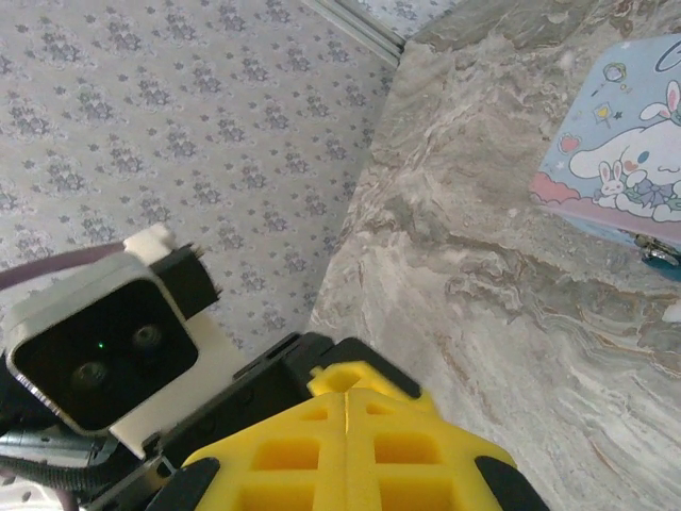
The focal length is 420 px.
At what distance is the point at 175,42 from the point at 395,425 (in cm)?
74.1

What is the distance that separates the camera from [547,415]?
1.078 ft

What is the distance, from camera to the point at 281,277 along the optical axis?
2.530 feet

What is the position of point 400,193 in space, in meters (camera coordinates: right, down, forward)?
(0.086, -0.091, 0.617)

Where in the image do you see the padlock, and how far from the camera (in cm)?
(659, 254), 26.5 cm

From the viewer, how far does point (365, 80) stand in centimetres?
81.3

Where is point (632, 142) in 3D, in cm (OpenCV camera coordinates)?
(18.8, -7.3, 26.6)

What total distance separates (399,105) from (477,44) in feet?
0.539

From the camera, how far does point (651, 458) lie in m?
0.265

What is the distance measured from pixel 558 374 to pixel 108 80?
0.698 metres

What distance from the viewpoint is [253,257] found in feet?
2.441

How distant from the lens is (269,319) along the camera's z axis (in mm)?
765

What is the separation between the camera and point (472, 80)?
21.95 inches

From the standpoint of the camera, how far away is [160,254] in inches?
5.49

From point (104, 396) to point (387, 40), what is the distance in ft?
2.715

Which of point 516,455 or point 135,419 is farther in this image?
point 516,455

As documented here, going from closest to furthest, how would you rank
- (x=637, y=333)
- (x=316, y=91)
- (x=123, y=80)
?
(x=637, y=333) < (x=123, y=80) < (x=316, y=91)

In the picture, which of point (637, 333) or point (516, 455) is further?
point (516, 455)
